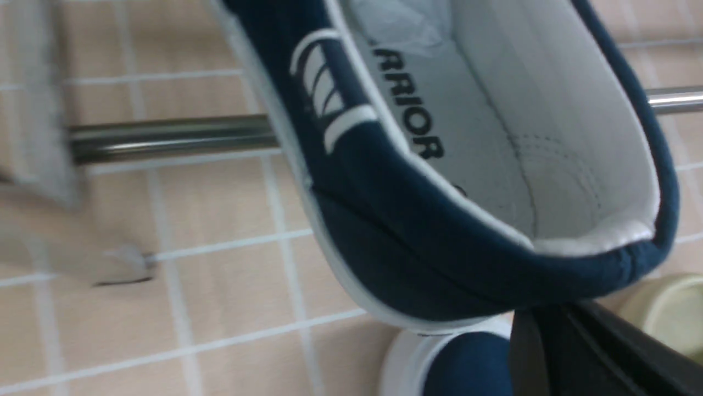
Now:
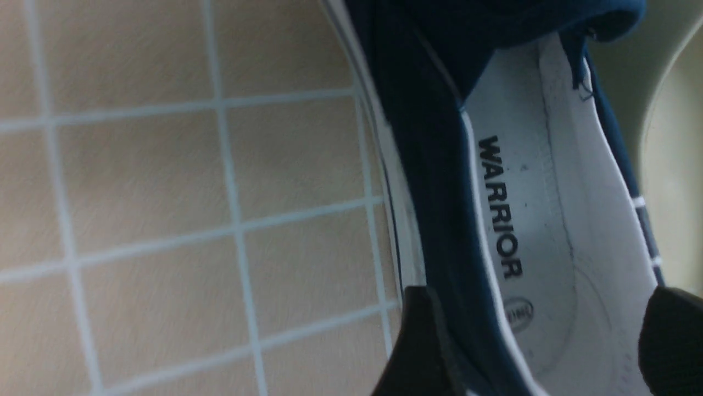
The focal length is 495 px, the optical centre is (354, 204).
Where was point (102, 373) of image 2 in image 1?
out of view
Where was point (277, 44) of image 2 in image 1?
out of view
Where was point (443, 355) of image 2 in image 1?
on the gripper
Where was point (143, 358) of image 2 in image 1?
out of view
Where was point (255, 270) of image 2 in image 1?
out of view
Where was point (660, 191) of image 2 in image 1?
out of view
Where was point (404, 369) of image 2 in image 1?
on the gripper
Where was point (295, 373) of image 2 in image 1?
out of view
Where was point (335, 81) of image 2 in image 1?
out of view
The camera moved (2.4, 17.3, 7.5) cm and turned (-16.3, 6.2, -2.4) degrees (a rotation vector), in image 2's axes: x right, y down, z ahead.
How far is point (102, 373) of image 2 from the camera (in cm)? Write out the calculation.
Same point in image 1: out of view, so can't triangulate
Estimated depth ≈ 14.9 cm
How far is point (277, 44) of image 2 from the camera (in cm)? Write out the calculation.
Same point in image 1: out of view, so can't triangulate
Estimated depth ≈ 16.5 cm
